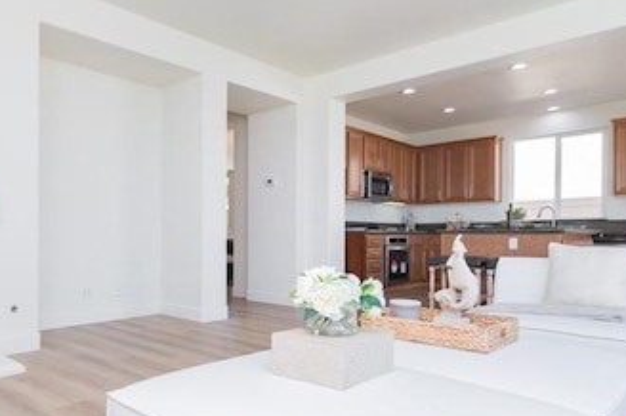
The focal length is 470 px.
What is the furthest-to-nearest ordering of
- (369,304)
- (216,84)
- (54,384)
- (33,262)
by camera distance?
1. (216,84)
2. (33,262)
3. (54,384)
4. (369,304)

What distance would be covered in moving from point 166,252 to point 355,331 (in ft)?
11.6

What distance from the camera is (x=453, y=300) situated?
255 cm

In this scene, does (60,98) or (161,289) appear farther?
(161,289)

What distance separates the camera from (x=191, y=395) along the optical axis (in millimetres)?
1321

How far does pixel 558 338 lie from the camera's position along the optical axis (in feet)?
8.98

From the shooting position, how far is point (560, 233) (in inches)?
267

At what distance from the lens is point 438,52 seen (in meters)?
5.02

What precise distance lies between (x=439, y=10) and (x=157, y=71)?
2.50 m

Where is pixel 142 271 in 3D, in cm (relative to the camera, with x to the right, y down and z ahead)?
(-179, 67, 461)

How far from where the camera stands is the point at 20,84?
3060 millimetres

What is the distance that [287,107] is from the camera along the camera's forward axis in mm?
5849

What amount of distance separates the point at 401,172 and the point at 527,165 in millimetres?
1733

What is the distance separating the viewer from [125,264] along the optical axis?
14.6ft

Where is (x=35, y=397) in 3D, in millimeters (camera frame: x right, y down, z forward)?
(-1439, 994, 2134)

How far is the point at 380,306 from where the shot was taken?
1.85 meters

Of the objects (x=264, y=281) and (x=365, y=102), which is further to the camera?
(x=365, y=102)

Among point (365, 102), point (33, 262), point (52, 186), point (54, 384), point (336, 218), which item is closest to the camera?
point (54, 384)

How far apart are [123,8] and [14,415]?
10.8 ft

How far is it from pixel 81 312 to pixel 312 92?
3.64 m

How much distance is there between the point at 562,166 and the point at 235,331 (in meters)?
5.85

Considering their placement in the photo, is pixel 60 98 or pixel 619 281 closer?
pixel 619 281

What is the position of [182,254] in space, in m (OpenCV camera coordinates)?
(-1.34, 0.48, 4.59)
